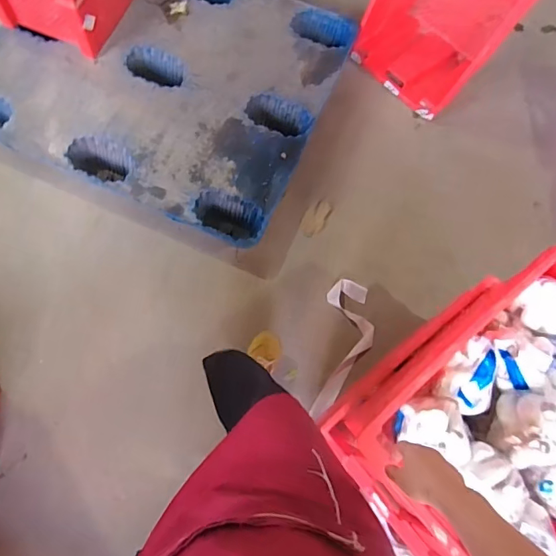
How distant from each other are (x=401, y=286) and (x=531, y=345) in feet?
2.318

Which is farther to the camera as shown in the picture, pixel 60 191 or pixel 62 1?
pixel 60 191

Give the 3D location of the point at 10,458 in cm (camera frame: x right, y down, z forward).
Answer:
(-79.1, 53.5, 123.2)

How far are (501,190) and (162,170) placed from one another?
128.2 centimetres

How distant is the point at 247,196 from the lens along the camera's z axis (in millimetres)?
1446

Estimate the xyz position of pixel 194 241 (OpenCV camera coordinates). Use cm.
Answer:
(-28.9, -12.3, 148.0)

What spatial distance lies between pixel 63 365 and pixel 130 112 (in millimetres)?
871

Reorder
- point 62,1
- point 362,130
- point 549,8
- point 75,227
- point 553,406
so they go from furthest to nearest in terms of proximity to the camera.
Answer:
point 549,8 > point 362,130 > point 75,227 > point 62,1 > point 553,406

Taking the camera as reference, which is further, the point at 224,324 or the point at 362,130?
the point at 362,130

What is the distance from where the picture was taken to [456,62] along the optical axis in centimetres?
180.2

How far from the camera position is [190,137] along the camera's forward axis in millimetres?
1470

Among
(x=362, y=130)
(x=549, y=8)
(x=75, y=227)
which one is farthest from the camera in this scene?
(x=549, y=8)

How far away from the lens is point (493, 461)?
33.78 inches

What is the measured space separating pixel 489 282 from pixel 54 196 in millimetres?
1418

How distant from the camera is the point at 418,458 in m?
0.598

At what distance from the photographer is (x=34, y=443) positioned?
1264 mm

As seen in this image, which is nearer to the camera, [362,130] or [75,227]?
[75,227]

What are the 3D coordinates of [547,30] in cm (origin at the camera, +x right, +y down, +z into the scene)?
(110.6, -103.3, 197.3)

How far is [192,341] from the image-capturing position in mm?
1435

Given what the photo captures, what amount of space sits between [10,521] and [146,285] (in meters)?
0.779

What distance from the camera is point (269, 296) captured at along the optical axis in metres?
1.516

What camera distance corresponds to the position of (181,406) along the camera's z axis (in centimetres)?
137.0

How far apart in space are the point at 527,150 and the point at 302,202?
2.891 feet
